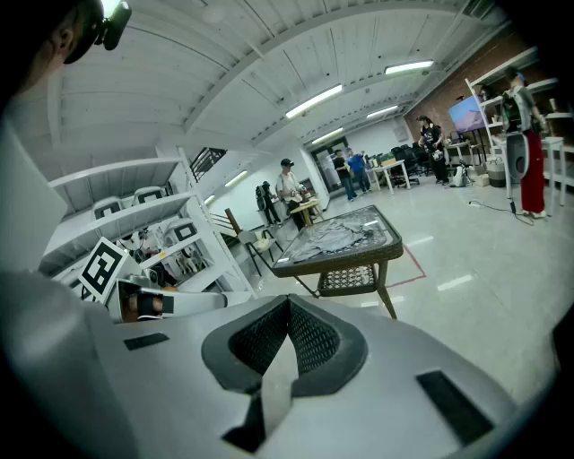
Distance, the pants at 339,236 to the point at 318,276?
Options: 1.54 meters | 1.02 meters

1.02 meters

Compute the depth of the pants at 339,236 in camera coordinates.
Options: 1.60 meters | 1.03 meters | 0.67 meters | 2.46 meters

0.67 meters

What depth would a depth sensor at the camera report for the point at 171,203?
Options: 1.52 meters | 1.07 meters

1.07 meters

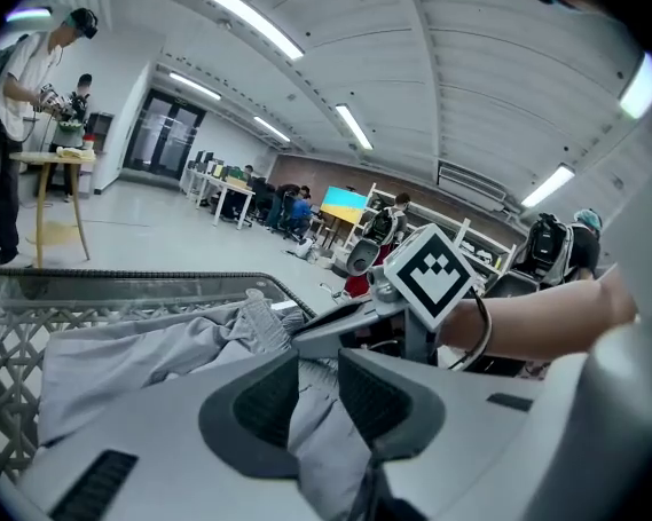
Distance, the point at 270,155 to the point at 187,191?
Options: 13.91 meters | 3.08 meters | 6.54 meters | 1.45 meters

3.08 meters

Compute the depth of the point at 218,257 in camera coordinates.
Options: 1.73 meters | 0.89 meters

1.73 meters

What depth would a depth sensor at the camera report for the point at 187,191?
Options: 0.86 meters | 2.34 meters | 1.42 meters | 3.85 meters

3.85 meters

